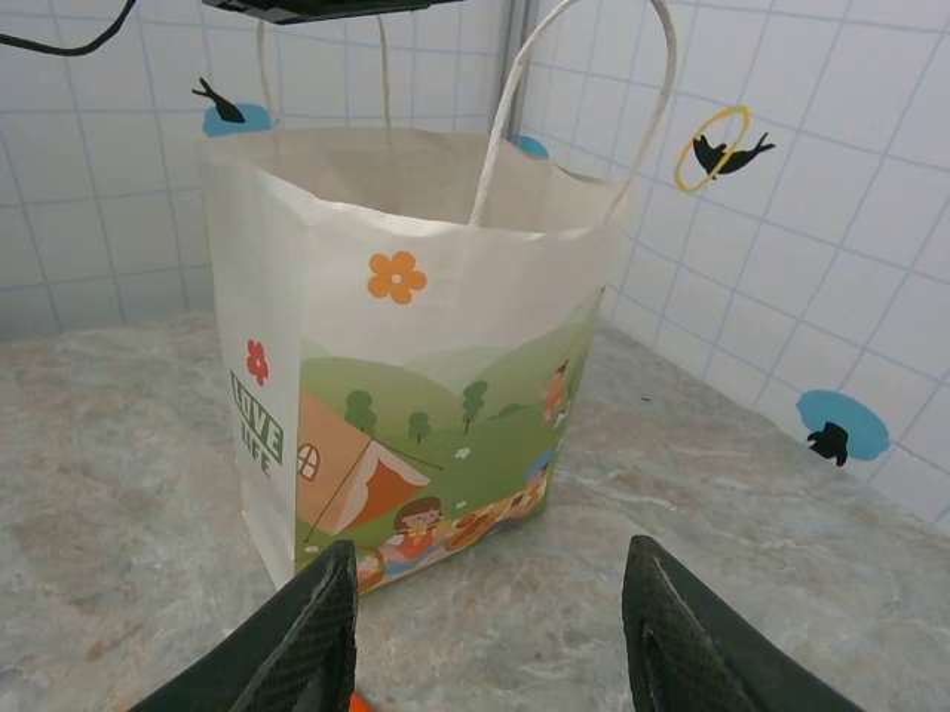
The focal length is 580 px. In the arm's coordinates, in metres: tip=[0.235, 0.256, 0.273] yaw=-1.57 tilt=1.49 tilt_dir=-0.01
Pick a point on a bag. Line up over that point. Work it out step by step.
Bag: at (410, 278)
Spot straight below the gripper: below the image
Gap right in the image ≈ -0.031 m
Gap up in the image ≈ 0.168 m
Image right, in the arm's axes = (cos(yaw), sin(yaw)) = (cos(-1.57), sin(-1.57)) = (0.001, -1.000)
Image up, in the arm's axes = (-sin(yaw), cos(yaw)) = (1.000, 0.001)
Move = gap right * image right + gap up * image up = -0.031 * (0.001, -1.000) + 0.168 * (1.000, 0.001) = (0.168, 0.031) m
Target = tip + move = (0.235, 0.256) + (0.168, 0.031) = (0.403, 0.287) m
Length of the move = sqrt(0.168^2 + 0.031^2) = 0.171 m
Lined up to begin with (within 0.02 m)? 0.171 >= 0.02, so no
